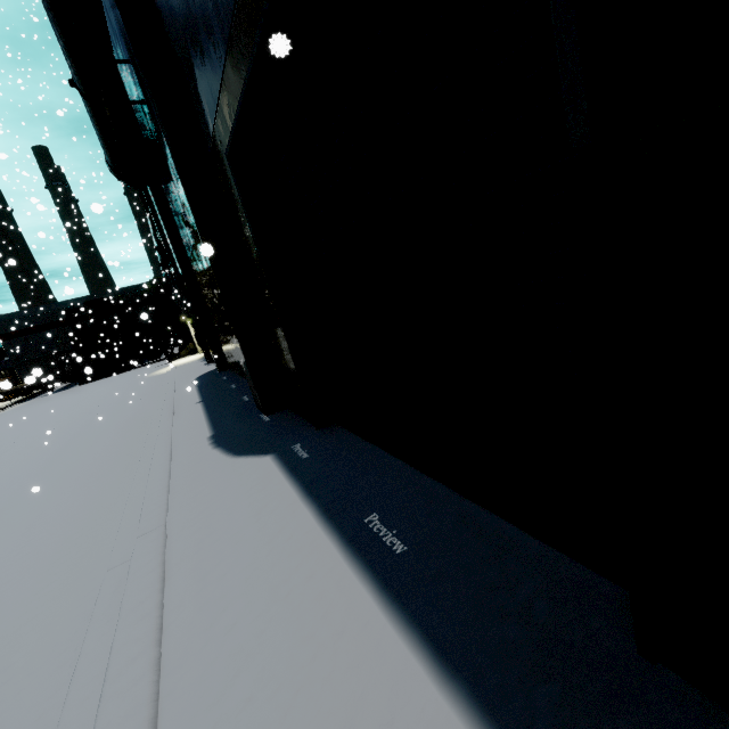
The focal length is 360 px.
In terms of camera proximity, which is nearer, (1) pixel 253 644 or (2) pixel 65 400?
(1) pixel 253 644

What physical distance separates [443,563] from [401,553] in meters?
0.38

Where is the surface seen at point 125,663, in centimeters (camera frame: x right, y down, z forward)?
(-173, 217, 265)

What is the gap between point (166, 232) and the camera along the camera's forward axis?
15.4m

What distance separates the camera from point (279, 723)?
6.68 ft

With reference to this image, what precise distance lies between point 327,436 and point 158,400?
12.1m

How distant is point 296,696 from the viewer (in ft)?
7.08

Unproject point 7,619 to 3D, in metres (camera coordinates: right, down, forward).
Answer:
(-3.97, 2.83, 4.05)

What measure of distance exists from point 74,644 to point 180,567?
1.07 m

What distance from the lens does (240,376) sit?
13.9 metres

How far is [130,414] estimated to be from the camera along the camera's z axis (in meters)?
14.2

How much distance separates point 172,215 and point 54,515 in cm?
1291

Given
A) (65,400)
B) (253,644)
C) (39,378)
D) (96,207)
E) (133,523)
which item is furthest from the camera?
(39,378)

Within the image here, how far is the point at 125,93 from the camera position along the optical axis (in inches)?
567

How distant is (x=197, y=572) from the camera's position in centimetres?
350

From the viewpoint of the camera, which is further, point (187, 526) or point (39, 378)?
point (39, 378)

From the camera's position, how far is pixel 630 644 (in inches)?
76.4

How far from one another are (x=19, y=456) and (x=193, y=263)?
29.6 ft

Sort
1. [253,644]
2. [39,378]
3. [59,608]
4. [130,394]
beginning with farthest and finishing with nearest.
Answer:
[39,378]
[130,394]
[59,608]
[253,644]

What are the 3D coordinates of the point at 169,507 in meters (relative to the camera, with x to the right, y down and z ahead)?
(-2.68, 1.96, 4.99)

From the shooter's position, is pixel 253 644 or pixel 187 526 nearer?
pixel 253 644

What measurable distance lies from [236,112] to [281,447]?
463 centimetres

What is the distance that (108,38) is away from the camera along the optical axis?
26.7ft
